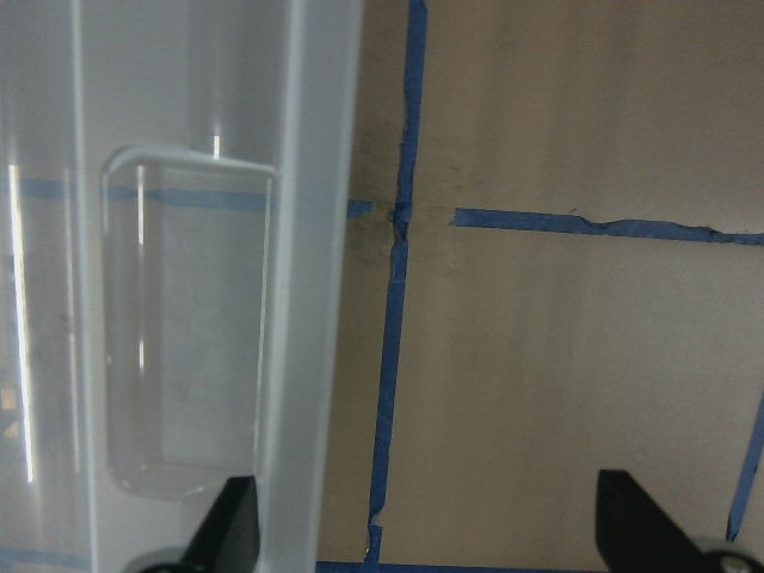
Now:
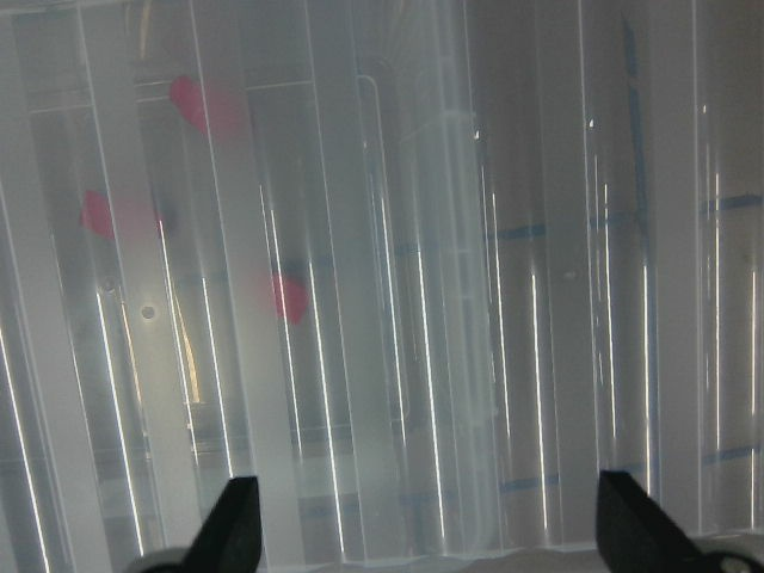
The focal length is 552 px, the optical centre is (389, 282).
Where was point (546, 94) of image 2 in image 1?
out of view
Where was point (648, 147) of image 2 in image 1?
[430, 105]
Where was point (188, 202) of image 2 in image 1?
out of view
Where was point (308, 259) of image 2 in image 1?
out of view
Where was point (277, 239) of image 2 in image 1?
out of view
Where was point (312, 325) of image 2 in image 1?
out of view
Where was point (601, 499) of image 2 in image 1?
on the gripper
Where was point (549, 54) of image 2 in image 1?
out of view
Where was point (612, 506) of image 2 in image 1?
on the gripper
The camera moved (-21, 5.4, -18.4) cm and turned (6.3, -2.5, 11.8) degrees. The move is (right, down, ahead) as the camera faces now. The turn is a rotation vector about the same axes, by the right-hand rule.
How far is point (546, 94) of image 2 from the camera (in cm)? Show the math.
Same point in image 1: out of view, so can't triangulate
Depth ≈ 47.7 cm
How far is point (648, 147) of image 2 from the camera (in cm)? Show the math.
Same point in image 1: (430, 105)
Lens distortion: small
Corrected for the turn = (430, 105) rotated by (-6.3, 2.5, -11.8) degrees = (423, 162)
Parallax in x = 423 - 648 = -225 px
Pixels from centre = 423 - 389 = 34 px
Depth = (focal length · move right - pixels from centre · move ahead) / parallax = (552 · (-21) - 34 · (-18.4)) / (-225) = (-11592 - (-625.6)) / (-225) = -10966.4 / (-225) = 48.7 cm
